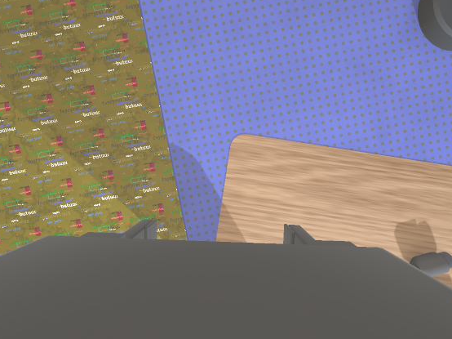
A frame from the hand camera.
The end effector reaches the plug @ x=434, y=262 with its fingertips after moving 24.0 centimetres right, 6.8 centimetres down and 10.4 centimetres forward.
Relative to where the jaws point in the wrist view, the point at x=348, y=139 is 7.3 centimetres up.
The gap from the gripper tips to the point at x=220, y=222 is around 12.1 centimetres.
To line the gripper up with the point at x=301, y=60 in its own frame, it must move 16.6 centimetres up.
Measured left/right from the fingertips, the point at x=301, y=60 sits 9.1 centimetres right.
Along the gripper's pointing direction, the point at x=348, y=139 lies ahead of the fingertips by 12.4 centimetres.
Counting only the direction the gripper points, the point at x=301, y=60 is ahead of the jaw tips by 12.4 centimetres.
